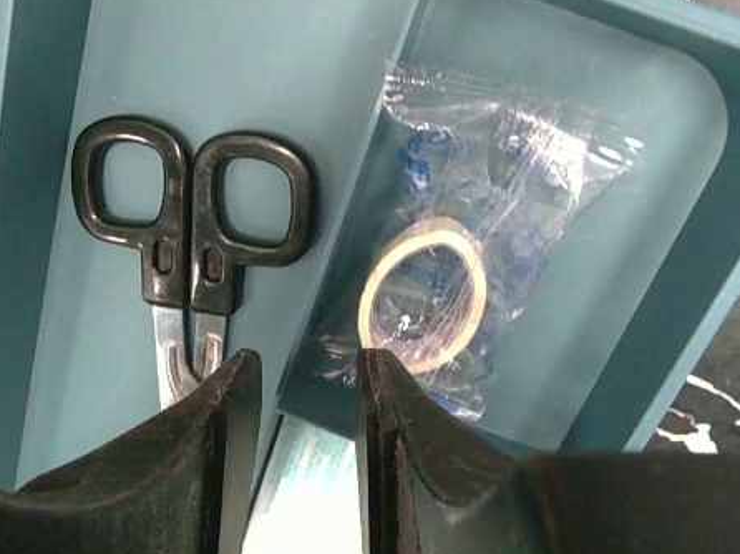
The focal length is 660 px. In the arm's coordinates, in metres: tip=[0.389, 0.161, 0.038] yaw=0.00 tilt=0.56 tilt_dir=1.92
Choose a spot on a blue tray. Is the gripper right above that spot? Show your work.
Blue tray: pixel (211, 9)
Where the gripper would land: (322, 333)
Offset right in the picture ~ -0.026 m
Offset up in the picture ~ 0.075 m
Picture right, in the arm's axes = (cos(yaw), sin(yaw)) = (cos(0.00), sin(0.00)) = (1.000, 0.000)
Picture up, in the arm's axes = (-sin(yaw), cos(yaw)) = (0.000, 1.000)
Move = offset right * picture right + offset up * picture up = -0.026 * (1.000, 0.000) + 0.075 * (0.000, 1.000) = (-0.026, 0.075) m
Goal = tip + move = (0.389, 0.161) + (-0.026, 0.075) = (0.363, 0.236) m
Distance to move = sqrt((-0.026)**2 + 0.075**2) = 0.079 m
Lined up (within 0.02 m)? 0.079 >= 0.02, so no
